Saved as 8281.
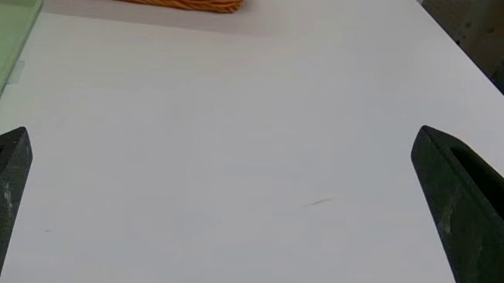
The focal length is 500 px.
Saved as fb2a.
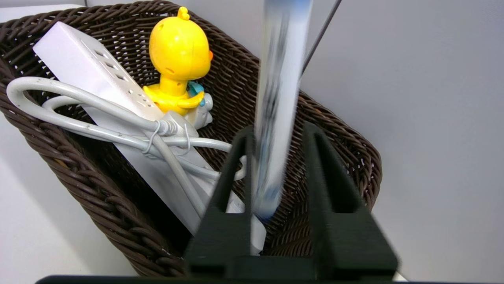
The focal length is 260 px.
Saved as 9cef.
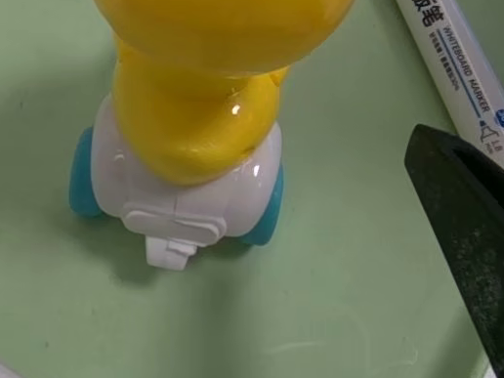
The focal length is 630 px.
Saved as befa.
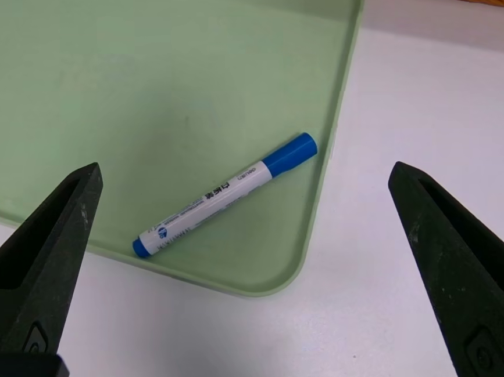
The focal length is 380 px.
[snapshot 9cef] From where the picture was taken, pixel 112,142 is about 153 mm away.
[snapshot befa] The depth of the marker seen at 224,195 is 257 mm.
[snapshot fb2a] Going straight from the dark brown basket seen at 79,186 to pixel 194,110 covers 145 mm.
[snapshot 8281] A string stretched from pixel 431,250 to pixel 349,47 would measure 236 mm.
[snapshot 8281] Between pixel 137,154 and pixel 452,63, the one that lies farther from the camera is pixel 452,63.
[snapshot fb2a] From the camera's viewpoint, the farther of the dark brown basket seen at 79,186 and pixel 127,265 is pixel 127,265.
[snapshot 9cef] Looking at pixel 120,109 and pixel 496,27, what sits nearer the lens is pixel 120,109.
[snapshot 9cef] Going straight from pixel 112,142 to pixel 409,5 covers 115 mm.
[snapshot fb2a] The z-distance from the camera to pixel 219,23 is 286 mm.
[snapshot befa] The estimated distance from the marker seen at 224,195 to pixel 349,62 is 140 mm.
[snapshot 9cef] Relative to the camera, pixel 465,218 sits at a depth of 110 mm.
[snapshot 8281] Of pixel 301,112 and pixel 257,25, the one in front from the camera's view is pixel 301,112.
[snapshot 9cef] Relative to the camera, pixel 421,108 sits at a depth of 214 mm.
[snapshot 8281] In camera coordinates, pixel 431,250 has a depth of 291 mm.
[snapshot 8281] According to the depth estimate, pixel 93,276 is 222 mm from the camera.
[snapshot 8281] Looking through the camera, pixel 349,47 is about 476 mm away.
